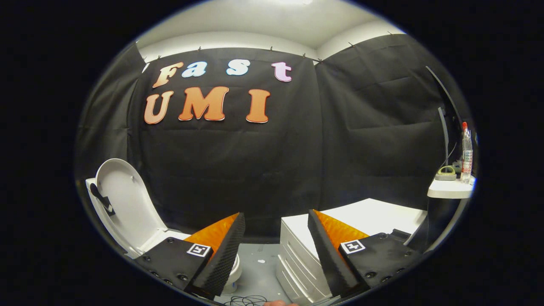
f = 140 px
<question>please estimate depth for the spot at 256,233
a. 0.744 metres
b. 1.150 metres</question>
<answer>b</answer>
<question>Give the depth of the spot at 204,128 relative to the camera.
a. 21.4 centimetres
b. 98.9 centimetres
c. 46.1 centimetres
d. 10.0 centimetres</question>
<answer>b</answer>
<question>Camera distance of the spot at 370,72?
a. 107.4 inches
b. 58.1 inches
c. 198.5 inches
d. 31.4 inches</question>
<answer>d</answer>
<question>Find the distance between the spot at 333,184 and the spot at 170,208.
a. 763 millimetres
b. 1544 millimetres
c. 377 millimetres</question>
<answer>b</answer>
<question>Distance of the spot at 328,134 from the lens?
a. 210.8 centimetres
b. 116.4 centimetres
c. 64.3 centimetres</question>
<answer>b</answer>
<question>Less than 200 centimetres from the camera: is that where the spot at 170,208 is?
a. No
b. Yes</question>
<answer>b</answer>
